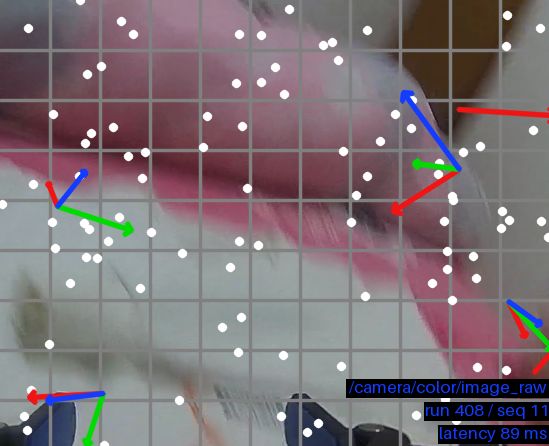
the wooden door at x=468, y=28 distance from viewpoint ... 220.1 cm
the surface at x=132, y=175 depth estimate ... 52.1 cm
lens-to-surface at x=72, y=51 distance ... 43.7 cm
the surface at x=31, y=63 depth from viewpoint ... 42.2 cm
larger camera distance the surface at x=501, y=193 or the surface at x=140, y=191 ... the surface at x=501, y=193
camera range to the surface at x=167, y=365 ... 27.5 cm
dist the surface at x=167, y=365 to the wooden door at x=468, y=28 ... 244.3 cm
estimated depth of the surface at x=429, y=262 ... 94.5 cm
